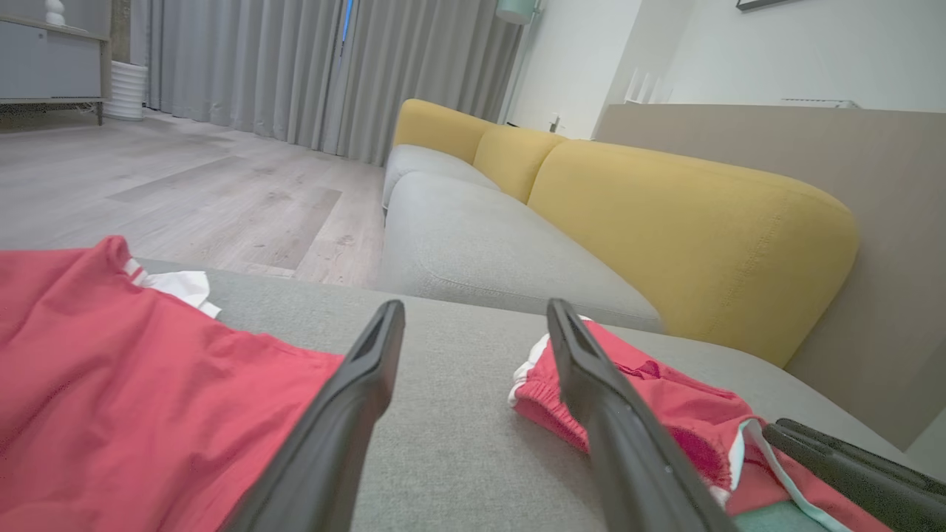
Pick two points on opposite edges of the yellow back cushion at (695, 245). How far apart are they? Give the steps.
True size ≈ 109.9 cm
Endpoints: (530, 196), (839, 288)
Size in the image = sqrt((839 - 530)^2 + (288 - 196)^2) = 322 px
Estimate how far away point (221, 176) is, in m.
1.804
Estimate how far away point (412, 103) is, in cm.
260.3
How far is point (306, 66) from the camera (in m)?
2.987
